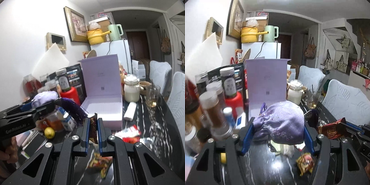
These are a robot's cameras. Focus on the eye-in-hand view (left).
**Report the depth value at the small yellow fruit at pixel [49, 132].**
Somewhere near 34.0 centimetres.

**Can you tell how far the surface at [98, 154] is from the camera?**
That's 22.2 centimetres.

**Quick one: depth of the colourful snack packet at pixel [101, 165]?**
The camera is 18.0 centimetres from the colourful snack packet at pixel [101, 165].

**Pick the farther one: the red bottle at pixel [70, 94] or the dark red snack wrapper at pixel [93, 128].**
The red bottle, I'd say.

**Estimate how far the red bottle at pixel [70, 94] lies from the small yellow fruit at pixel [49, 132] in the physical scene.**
Roughly 22.2 centimetres.

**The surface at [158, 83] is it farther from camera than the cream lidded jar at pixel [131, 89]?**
yes

